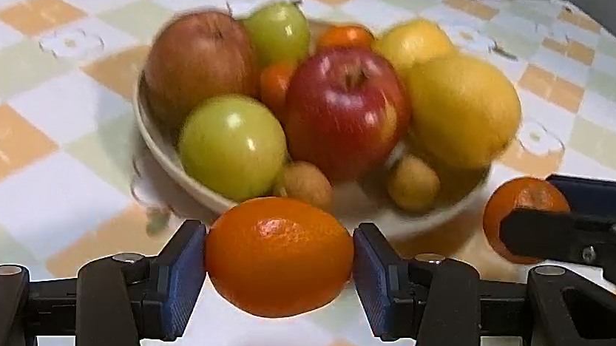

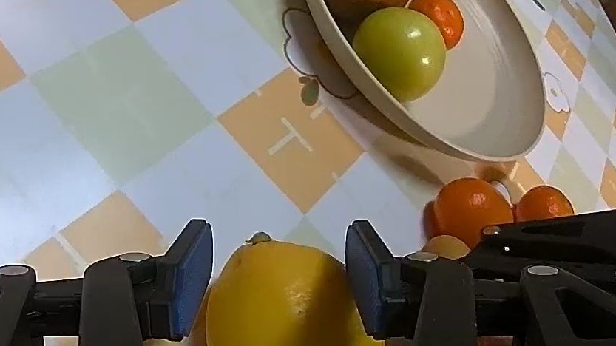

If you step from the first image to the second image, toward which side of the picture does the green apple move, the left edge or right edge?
Right edge
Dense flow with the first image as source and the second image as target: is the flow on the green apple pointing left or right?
Right
